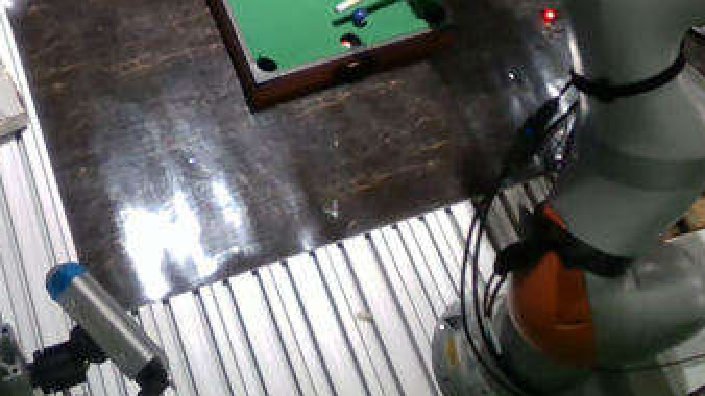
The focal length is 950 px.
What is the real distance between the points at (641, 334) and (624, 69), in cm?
29.1
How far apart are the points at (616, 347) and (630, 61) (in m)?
0.309
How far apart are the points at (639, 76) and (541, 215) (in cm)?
20.3
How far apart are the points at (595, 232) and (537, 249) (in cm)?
6.7
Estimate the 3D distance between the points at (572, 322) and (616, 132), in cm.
20.4
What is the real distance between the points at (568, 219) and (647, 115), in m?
0.142
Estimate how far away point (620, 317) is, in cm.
94.6
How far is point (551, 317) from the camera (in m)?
0.958
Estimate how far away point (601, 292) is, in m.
0.937
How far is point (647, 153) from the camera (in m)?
0.881
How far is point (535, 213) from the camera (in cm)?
99.6
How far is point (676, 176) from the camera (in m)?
0.887
